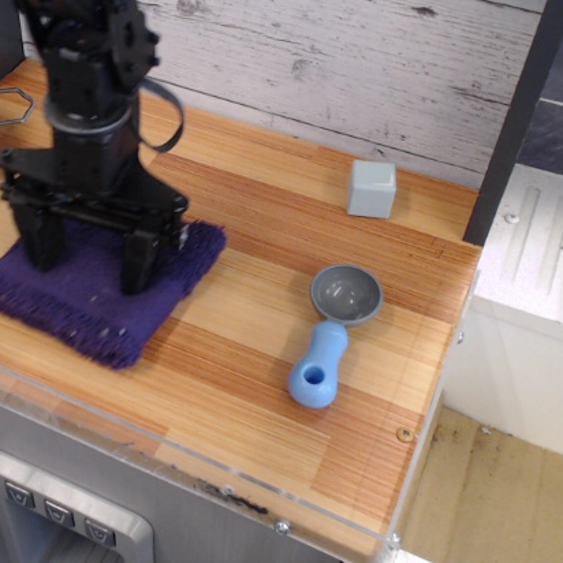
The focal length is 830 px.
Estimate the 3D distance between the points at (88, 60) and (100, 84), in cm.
1.2
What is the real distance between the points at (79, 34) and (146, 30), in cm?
2.9
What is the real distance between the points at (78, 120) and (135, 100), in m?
0.043
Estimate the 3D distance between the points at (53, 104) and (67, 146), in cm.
2.3
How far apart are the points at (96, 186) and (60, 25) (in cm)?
7.7
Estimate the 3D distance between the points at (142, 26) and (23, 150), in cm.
10.5
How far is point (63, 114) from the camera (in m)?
0.377
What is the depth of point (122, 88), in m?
0.369
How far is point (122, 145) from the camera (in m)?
0.403
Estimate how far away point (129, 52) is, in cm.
35.2
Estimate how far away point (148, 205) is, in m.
0.405
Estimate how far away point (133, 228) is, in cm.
42.5
